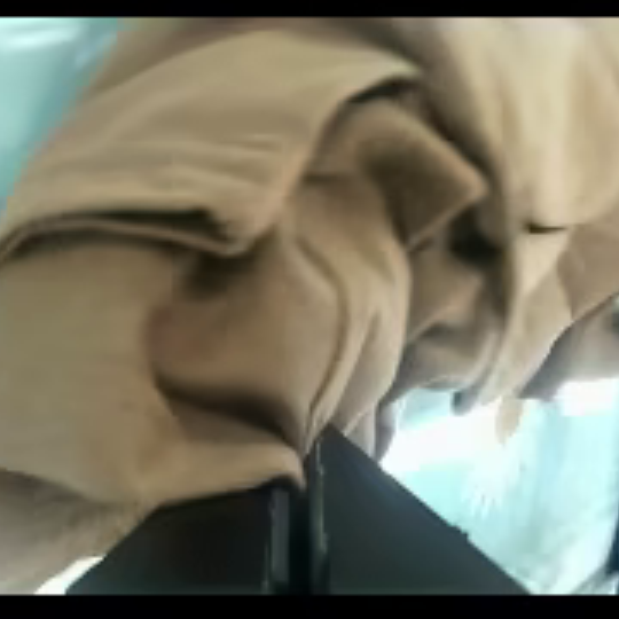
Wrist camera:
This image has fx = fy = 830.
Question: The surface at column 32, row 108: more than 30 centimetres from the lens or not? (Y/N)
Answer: N

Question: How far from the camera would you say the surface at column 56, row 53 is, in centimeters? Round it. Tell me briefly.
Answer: 17 centimetres from the camera.

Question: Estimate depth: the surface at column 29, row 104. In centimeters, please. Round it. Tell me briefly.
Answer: Looks like 17 centimetres.

